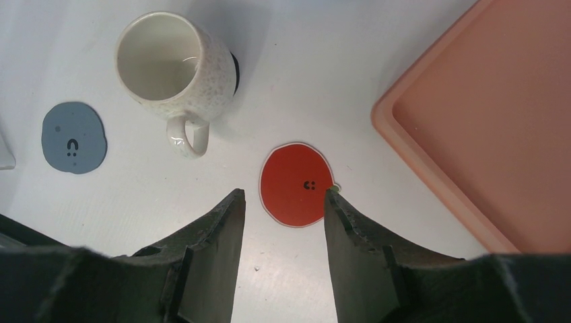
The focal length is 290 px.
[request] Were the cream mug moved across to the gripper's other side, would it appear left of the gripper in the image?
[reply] no
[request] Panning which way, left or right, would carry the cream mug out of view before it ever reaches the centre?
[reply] right
